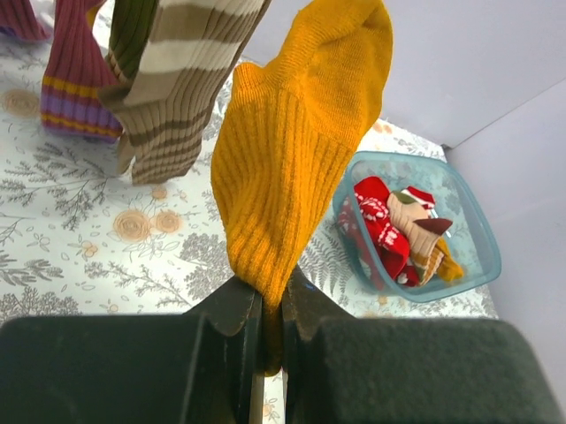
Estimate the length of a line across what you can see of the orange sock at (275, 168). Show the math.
Physical span ≈ 4.1 cm
Opposite edges: (216, 144), (333, 191)
Apparent span = √((333 - 216)² + (191 - 144)²) = 126 px
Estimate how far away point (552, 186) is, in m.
0.709
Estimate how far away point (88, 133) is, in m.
0.374
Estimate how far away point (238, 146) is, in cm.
10.8
